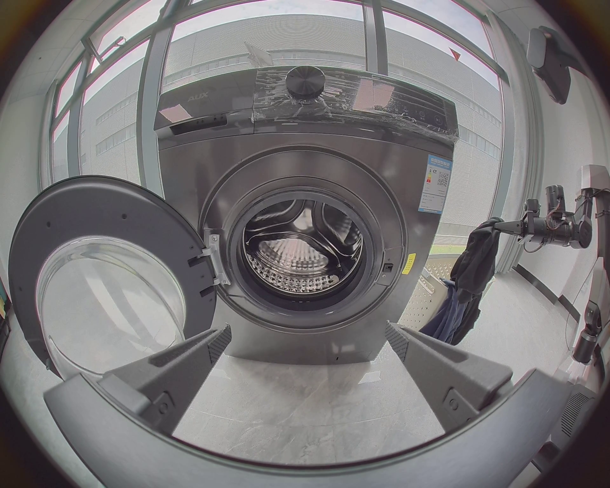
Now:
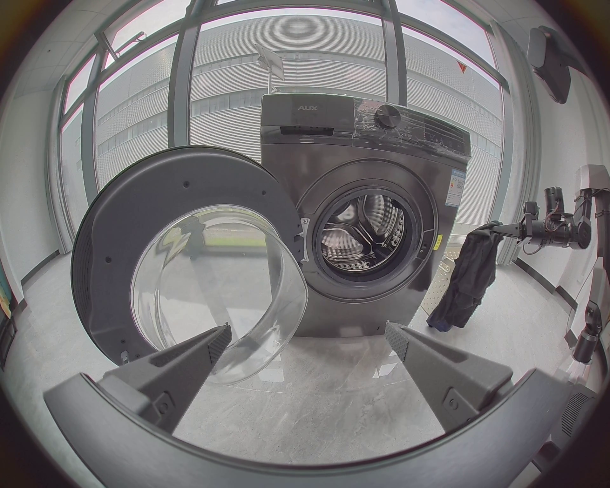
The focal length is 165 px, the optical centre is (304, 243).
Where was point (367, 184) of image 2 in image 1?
[283, 185]
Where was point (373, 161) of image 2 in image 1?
[289, 151]
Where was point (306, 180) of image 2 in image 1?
[205, 188]
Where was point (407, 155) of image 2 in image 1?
[344, 136]
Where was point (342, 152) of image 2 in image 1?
[242, 144]
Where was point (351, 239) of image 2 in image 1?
[312, 249]
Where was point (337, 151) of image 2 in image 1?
[235, 144]
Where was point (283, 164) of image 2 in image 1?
[179, 170]
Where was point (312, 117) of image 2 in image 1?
[201, 107]
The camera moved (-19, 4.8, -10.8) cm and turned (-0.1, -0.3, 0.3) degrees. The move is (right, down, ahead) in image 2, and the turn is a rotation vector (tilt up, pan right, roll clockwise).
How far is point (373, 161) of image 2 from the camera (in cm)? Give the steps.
Same point in image 1: (289, 151)
Lens distortion: too large to triangulate
Depth ≈ 35.5 cm
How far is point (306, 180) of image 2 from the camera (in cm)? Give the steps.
Same point in image 1: (205, 188)
Lens distortion: too large to triangulate
Depth ≈ 38.2 cm
